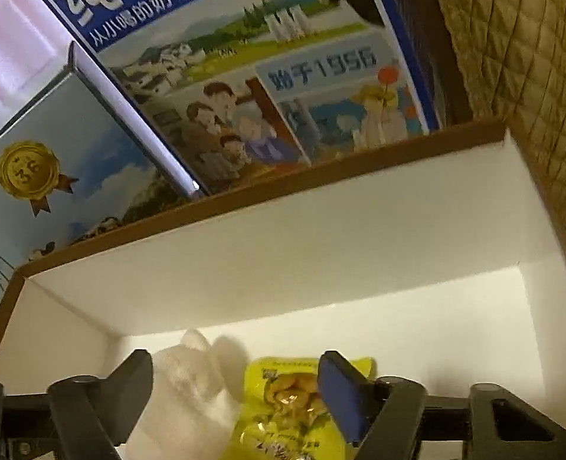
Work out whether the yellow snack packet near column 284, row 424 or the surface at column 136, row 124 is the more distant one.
It would be the surface at column 136, row 124.

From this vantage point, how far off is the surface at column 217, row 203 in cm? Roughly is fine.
It's roughly 23 cm from the lens.

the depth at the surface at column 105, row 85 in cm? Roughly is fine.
It's roughly 30 cm from the lens.

